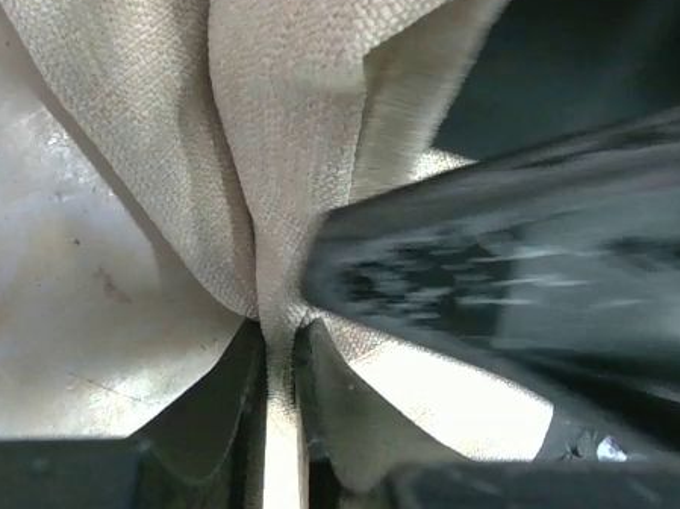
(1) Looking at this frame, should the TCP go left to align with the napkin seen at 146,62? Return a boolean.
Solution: True
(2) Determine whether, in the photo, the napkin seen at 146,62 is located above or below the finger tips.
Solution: Above.
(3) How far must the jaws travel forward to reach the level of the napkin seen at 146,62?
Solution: Approximately 0.6 centimetres.
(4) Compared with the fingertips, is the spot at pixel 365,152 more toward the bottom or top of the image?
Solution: Top.
